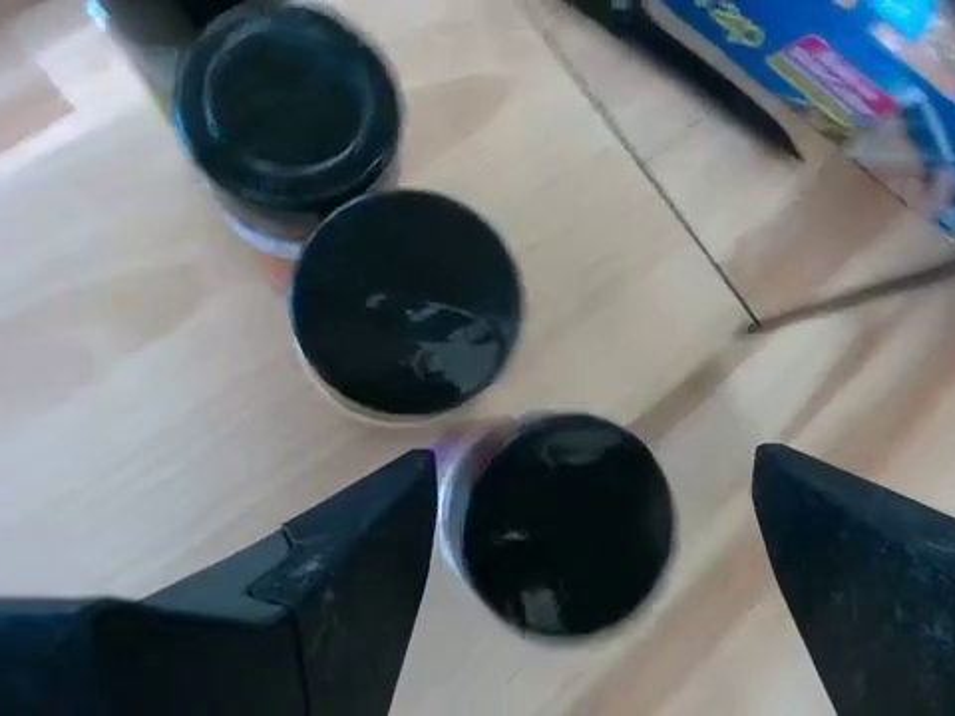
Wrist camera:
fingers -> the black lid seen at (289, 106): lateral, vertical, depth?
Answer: 5.8 centimeters to the left, then 6.0 centimeters up, then 4.1 centimeters forward
